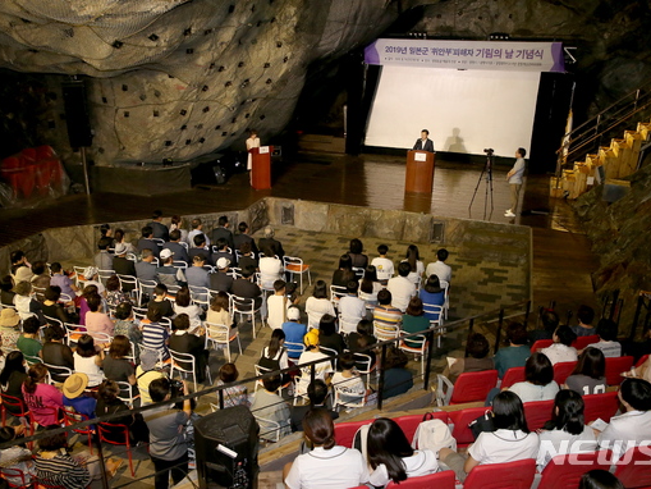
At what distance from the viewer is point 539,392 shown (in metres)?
4.30

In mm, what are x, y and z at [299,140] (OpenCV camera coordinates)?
(-693, -2821, 16399)

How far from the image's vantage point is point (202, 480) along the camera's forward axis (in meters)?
3.41

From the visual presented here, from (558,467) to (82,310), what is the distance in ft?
18.0

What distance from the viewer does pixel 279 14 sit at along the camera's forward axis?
11.3 meters

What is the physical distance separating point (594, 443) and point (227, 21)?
28.6 feet

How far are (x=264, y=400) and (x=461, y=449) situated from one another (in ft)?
5.03

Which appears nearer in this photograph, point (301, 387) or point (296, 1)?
point (301, 387)

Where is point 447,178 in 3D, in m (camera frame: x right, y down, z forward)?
(2.71, -1.47, 13.54)

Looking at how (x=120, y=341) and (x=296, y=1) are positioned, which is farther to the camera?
(x=296, y=1)

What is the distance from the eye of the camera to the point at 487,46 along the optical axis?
13.4 m

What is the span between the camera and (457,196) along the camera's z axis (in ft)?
40.2

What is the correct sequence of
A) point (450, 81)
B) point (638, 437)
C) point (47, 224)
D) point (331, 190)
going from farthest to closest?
point (450, 81)
point (331, 190)
point (47, 224)
point (638, 437)

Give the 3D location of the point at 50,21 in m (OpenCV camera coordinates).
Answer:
(-3.87, -3.14, 8.48)

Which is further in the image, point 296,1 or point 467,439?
point 296,1

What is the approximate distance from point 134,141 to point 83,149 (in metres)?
1.00

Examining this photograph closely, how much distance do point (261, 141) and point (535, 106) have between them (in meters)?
6.49

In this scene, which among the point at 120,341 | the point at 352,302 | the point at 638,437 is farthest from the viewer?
the point at 352,302

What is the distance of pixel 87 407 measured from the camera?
201 inches

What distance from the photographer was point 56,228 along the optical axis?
403 inches

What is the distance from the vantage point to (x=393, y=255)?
1062 centimetres

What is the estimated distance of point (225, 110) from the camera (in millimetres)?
12087

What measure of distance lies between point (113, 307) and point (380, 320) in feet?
10.6
